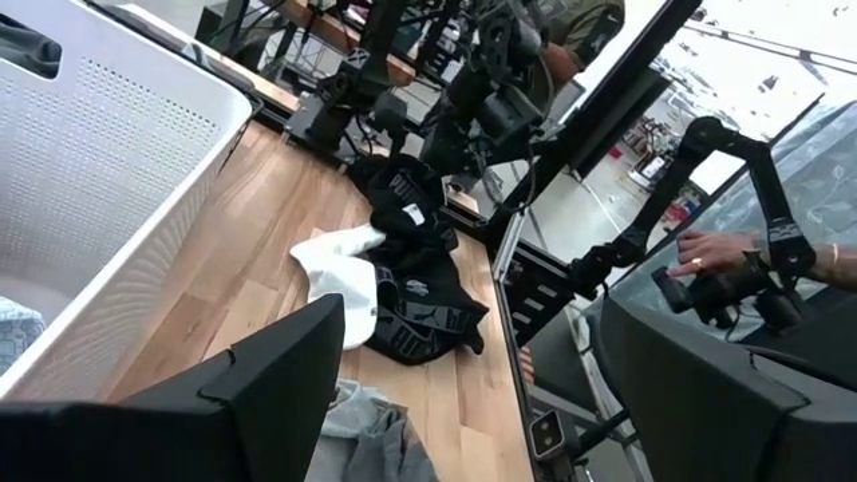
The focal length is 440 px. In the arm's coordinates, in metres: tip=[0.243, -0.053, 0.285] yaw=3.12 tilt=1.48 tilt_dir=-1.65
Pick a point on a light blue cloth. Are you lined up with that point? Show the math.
Light blue cloth: pixel (22, 322)
Where the gripper would land, going straight down: below the image
Error right in the image ≈ -0.126 m
Error up in the image ≈ 0.055 m
Image right, in the arm's axes = (cos(yaw), sin(yaw)) = (cos(3.12), sin(3.12)) = (-1.000, 0.022)
Image up, in the arm's axes = (-sin(yaw), cos(yaw)) = (-0.022, -1.000)
Move = error right × image right + error up × image up = -0.126 × (-1.000, 0.022) + 0.055 × (-0.022, -1.000) = (0.125, -0.058) m
New position = tip + move = (0.243, -0.053) + (0.125, -0.058) = (0.368, -0.111) m
Length of the move = √(0.125² + (-0.058)²) = 0.138 m
Lined up (within 0.02 m)? 0.138 ≥ 0.02, so no
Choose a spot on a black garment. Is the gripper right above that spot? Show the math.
Black garment: pixel (430, 313)
Where the gripper would land, going straight down: below the image
Error right in the image ≈ 0.126 m
Error up in the image ≈ 0.352 m
Image right, in the arm's axes = (cos(yaw), sin(yaw)) = (cos(3.12), sin(3.12)) = (-1.000, 0.022)
Image up, in the arm's axes = (-sin(yaw), cos(yaw)) = (-0.022, -1.000)
Move = error right × image right + error up × image up = 0.126 × (-1.000, 0.022) + 0.352 × (-0.022, -1.000) = (-0.134, -0.349) m
New position = tip + move = (0.243, -0.053) + (-0.134, -0.349) = (0.109, -0.402) m
Length of the move = √((-0.134)² + (-0.349)²) = 0.374 m
Lined up (within 0.02 m)? 0.374 ≥ 0.02, so no
